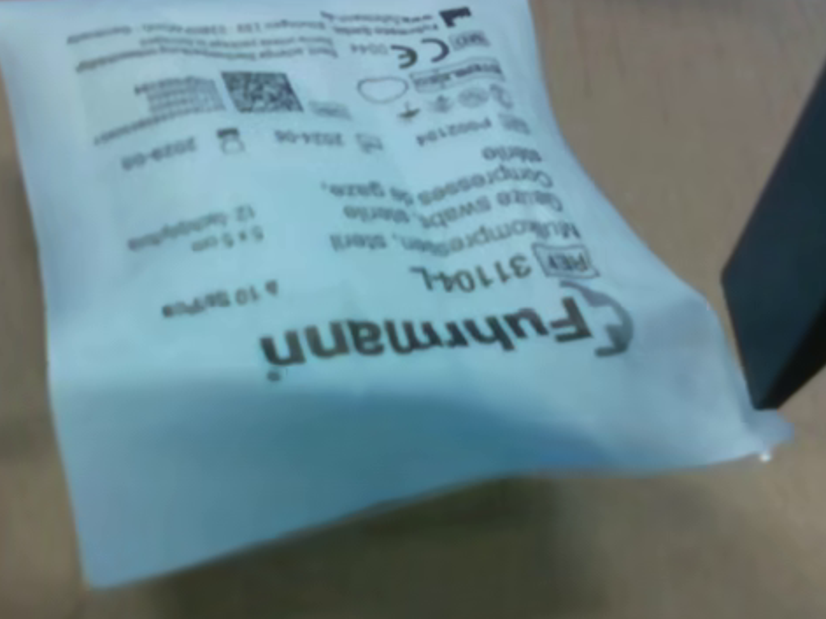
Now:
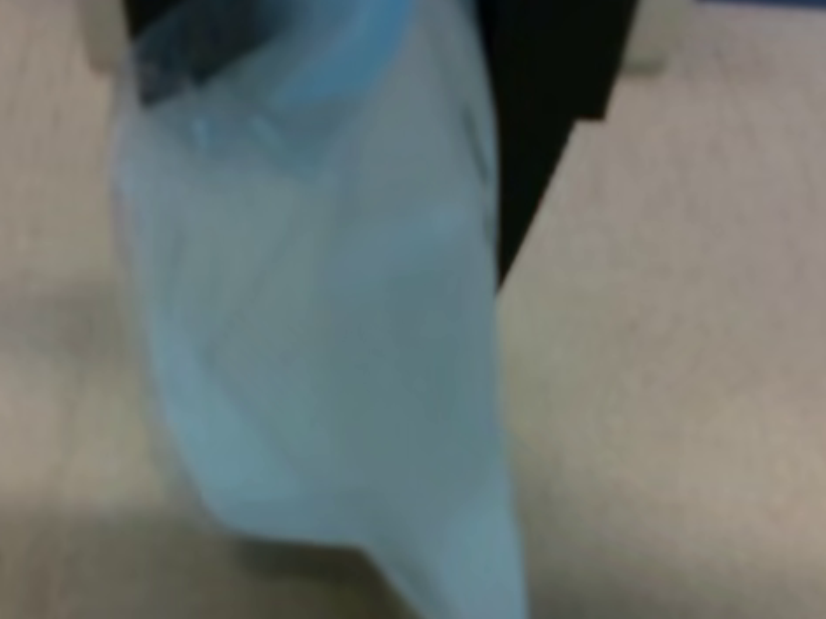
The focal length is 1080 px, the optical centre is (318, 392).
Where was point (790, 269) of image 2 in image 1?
[743, 160]
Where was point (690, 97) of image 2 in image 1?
[674, 18]
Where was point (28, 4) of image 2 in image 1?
out of view
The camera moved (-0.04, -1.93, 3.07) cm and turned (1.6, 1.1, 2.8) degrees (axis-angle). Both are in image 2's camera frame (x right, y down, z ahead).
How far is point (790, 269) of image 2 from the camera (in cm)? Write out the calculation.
In image 1: (743, 160)
Lens distortion: small
With the camera's turn undone = (743, 160) rotated by (-1.6, -1.1, -2.8) degrees = (706, 173)
Shift in y = 173 − 269 = -96 px
Pixels from centre = 173 − 392 = -219 px
Depth = (focal length × move down − pixels from centre × move ahead) / shift = (1080 × (-1.93) − (-219) × 3.07) / (-96) = (-2084.4 − (-672.33)) / (-96) = -1412.07 / (-96) = 14.7 cm
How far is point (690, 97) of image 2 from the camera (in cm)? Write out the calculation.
In image 1: (674, 18)
Lens distortion: small
With the camera's turn undone = (674, 18) rotated by (-1.6, -1.1, -2.8) degrees = (630, 37)
Shift in x = 630 − 690 = -60 px
Pixels from centre = 630 − 318 = 312 px
Depth = (focal length × move right − pixels from centre × move ahead) / shift = (1080 × (-0.04) − 312 × 3.07) / (-60) = (-43.2 − 957.84) / (-60) = -1001.04 / (-60) = 16.7 cm
